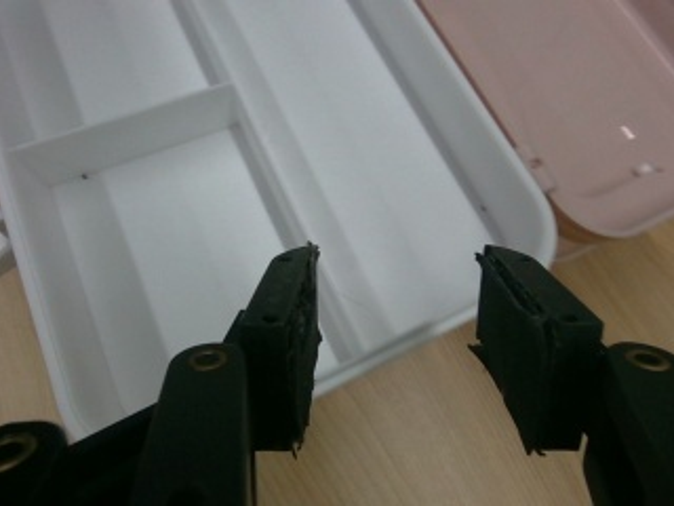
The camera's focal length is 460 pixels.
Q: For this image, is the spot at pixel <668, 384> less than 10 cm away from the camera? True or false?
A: true
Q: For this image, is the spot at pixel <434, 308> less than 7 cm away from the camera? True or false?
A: false
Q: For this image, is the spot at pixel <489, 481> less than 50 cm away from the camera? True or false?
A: true
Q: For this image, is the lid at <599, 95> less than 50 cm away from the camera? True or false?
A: true
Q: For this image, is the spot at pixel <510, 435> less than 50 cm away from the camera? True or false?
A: true
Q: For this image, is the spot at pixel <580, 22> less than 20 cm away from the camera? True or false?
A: false
